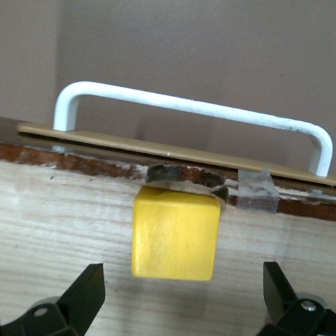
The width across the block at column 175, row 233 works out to 5 cm.
